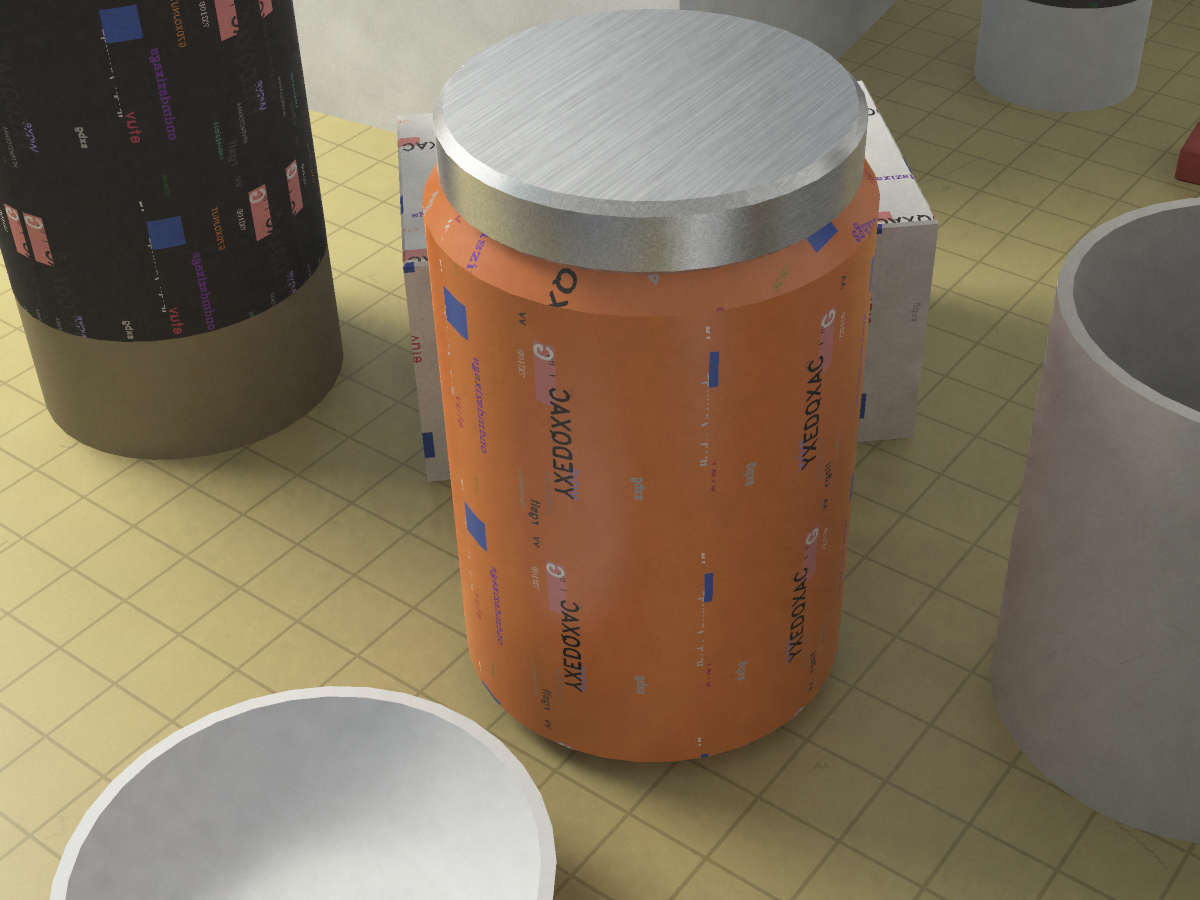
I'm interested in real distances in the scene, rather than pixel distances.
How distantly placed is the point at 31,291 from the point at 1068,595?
0.904ft

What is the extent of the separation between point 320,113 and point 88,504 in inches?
8.89

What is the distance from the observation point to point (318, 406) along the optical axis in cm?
48.2

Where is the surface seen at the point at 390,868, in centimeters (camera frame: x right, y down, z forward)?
(-4.4, 8.7, 34.9)

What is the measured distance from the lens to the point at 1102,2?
23.02 inches

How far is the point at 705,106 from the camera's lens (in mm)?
312

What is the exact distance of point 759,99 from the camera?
1.029 ft

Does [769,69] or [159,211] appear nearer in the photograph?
[769,69]

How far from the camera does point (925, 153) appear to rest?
0.589m

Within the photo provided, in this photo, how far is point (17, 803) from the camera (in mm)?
370

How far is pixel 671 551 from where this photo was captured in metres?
0.329

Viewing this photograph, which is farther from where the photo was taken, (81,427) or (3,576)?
(81,427)

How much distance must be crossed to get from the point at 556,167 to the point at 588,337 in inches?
1.20

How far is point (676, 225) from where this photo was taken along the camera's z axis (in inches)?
11.27

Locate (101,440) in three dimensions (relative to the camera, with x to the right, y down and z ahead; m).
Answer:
(-0.139, -0.003, 0.465)

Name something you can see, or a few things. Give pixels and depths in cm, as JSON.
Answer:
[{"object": "jar", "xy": [652, 370], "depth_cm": 30.1}]

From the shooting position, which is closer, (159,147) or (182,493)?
(159,147)

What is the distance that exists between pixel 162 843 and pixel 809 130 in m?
0.194
